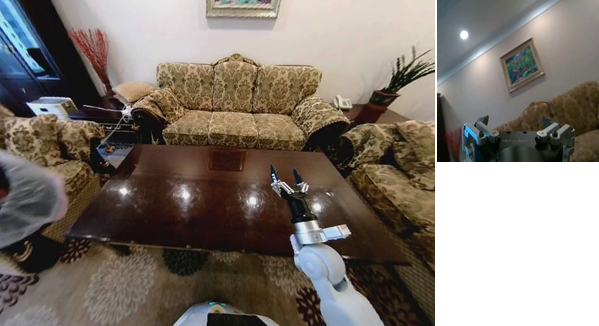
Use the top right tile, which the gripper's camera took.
depth check: the surface at (539,75) beyond the surface at (468,83)?
Answer: no
Along the viewing direction, how far away is the surface at (443,153) in metres?
Answer: Its depth is about 2.32 m.
From this vantage point, how far off is the painting at pixel (522,65) in metres?
Answer: It's about 2.34 m away.
How far apart are the surface at (582,9) and the painting at pixel (522,65) in real space, point to point in metres?
Answer: Somewhere around 1.40 m.
Estimate the true distance between the surface at (491,15) and the surface at (443,153). I need it in metres.
Answer: Looks like 2.49 m.
